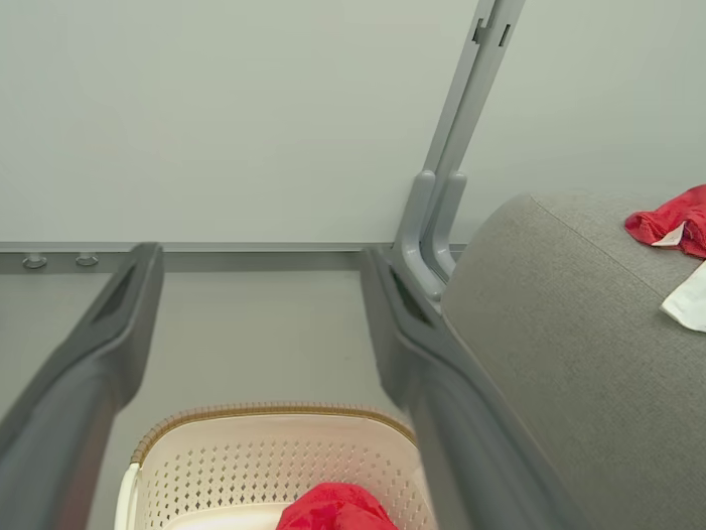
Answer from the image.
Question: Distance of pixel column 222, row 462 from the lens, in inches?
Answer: The camera is 20.5 in from pixel column 222, row 462.

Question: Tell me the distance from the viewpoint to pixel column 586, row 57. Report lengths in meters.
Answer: The depth is 0.915 m.

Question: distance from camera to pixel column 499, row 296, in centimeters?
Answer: I'd estimate 67.3 cm.

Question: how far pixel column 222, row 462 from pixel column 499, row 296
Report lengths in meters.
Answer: Roughly 0.390 m.

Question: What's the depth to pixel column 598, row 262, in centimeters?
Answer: Looks like 58.1 cm.

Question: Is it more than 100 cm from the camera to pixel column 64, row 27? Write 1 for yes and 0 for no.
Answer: 0

